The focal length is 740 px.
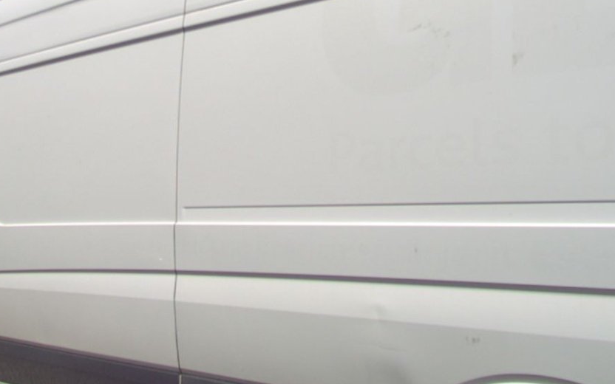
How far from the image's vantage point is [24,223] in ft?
11.2

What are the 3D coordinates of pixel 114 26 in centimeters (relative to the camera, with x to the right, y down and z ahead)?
(-85, -71, 316)

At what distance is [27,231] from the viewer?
336cm

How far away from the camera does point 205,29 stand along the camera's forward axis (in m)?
2.85

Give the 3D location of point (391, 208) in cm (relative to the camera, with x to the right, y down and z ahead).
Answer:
(26, 5, 238)

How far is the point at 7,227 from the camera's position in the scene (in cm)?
347

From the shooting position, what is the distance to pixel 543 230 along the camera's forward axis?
209cm

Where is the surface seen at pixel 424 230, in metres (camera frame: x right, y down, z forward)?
(0.34, 0.11, 2.28)

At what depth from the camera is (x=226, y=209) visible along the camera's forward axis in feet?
9.02

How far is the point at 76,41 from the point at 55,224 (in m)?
0.82

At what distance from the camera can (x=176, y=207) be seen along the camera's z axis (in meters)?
2.88

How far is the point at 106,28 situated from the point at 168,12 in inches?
15.0

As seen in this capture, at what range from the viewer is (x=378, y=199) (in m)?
2.41

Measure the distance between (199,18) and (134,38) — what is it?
1.20 ft

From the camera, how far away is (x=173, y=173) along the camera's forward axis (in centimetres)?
291
